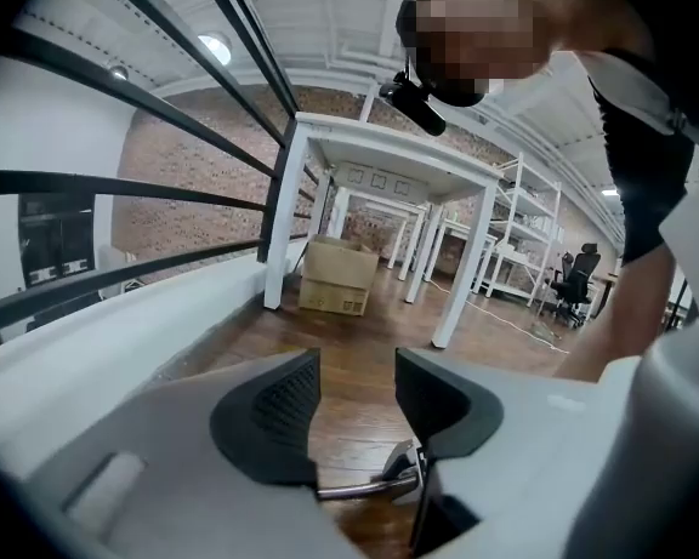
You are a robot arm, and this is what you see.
Looking from the camera, how much further away is the spot at pixel 283,118 than the spot at pixel 273,275, in metres? Digits only.
1.279
need distance the spot at pixel 283,118 to the cardboard box at 335,274
(Unit: metres) Digits only.
2.680
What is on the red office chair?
The office chair is black, not red, and nothing can be clearly made out on it.
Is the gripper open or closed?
It's open.
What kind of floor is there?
It's a brown wooden floor.
The white table at 391,175 — depth, in metres? Digits only.
0.842
